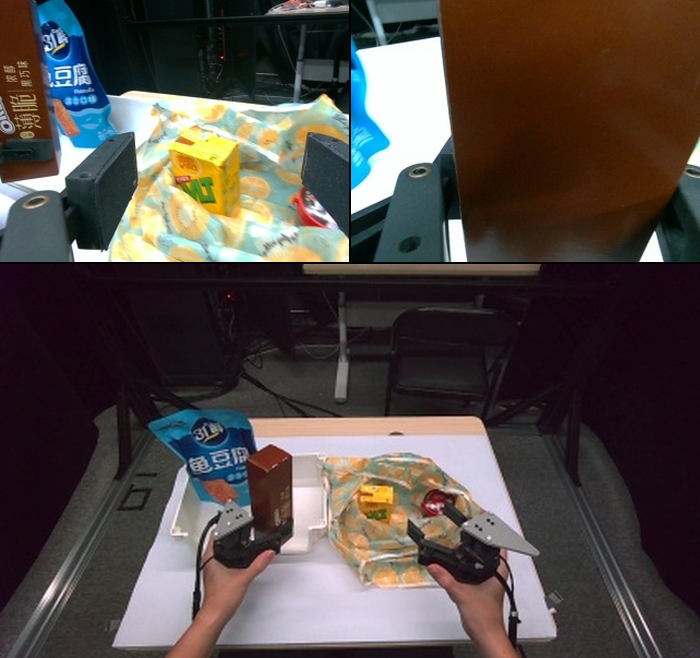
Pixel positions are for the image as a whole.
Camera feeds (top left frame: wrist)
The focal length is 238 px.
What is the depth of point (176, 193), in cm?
23.4
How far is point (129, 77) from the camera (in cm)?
159.9
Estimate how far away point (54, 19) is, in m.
0.380
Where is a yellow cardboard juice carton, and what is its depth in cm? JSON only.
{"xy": [205, 168], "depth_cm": 23.0}
